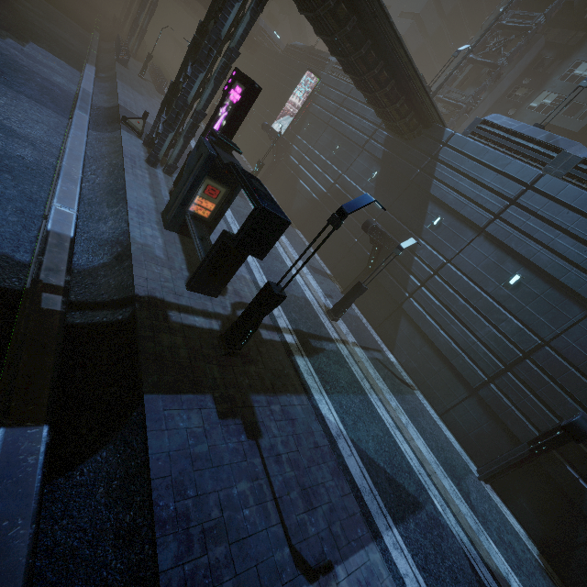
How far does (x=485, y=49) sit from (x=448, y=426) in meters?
37.9

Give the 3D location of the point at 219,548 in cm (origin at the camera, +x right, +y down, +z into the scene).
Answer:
(-122, 421, 486)

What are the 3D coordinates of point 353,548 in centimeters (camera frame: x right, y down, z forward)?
(132, 560, 646)

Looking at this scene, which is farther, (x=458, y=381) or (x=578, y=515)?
(x=458, y=381)

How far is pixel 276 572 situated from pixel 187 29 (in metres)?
104

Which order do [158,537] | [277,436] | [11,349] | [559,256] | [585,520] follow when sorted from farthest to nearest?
[559,256], [585,520], [277,436], [11,349], [158,537]

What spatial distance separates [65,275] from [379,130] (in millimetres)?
22972

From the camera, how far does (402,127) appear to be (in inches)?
760

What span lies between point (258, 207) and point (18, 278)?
6.17 metres

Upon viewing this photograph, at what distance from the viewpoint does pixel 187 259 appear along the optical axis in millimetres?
10766

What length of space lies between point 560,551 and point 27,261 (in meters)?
21.0

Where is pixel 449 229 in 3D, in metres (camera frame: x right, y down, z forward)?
(9.19, -3.75, 17.25)

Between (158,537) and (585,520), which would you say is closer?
(158,537)

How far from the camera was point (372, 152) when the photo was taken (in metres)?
22.5

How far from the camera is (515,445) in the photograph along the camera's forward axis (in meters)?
13.0

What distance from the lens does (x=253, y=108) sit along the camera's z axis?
126 ft

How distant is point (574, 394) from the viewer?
39.3ft

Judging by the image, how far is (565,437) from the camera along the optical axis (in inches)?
400

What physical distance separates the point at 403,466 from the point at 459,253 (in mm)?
12071

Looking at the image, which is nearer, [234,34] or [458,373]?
[234,34]

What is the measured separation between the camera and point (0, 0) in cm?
2303

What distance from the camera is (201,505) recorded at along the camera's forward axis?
5141mm

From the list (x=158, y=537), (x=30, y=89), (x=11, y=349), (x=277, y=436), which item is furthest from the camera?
(x=30, y=89)
